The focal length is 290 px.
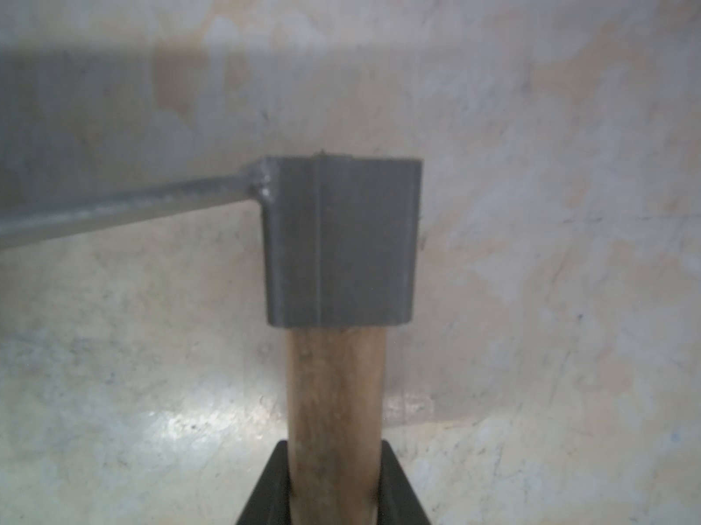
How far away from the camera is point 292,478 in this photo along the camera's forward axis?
0.07 meters

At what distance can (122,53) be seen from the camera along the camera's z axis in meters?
0.08

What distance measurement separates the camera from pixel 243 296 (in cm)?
9.2

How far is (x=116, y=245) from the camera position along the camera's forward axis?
87 mm

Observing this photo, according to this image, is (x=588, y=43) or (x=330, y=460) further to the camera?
(x=588, y=43)

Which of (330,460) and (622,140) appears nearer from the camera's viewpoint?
(330,460)

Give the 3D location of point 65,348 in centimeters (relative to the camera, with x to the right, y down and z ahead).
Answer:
(-9.4, 2.6, 9.1)

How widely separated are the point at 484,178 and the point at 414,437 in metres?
0.08

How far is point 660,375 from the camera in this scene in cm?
10.6

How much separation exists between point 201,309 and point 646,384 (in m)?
0.15

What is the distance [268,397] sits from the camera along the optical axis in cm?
9.8

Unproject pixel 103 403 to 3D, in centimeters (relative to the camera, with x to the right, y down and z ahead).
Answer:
(-8.5, 4.5, 9.5)

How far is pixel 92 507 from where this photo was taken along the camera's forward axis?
3.98 inches

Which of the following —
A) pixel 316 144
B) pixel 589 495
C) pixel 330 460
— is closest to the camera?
pixel 330 460

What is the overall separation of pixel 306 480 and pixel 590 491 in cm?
11.6

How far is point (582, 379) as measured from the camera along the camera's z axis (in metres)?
0.10

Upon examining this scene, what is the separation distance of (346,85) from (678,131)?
96mm

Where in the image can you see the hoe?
[337,373]
